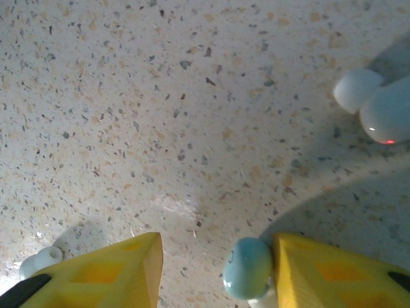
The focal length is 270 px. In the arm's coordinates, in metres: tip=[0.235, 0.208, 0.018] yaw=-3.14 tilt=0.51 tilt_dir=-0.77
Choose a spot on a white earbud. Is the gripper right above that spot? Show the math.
White earbud: at (392, 110)
Spot straight below the gripper: (224, 236)
Gap right in the image ≈ 0.049 m
Gap up in the image ≈ 0.046 m
Image right, in the arm's axes = (cos(yaw), sin(yaw)) = (cos(-3.14), sin(-3.14)) = (-1.000, -0.002)
Image up, in the arm's axes = (-sin(yaw), cos(yaw)) = (0.002, -1.000)
Move = gap right × image right + gap up × image up = 0.049 × (-1.000, -0.002) + 0.046 × (0.002, -1.000) = (-0.049, -0.046) m
Goal = tip + move = (0.235, 0.208) + (-0.049, -0.046) = (0.186, 0.162) m
Length of the move = √((-0.049)² + (-0.046)²) = 0.067 m
Lined up (within 0.02 m)? 0.067 ≥ 0.02, so no
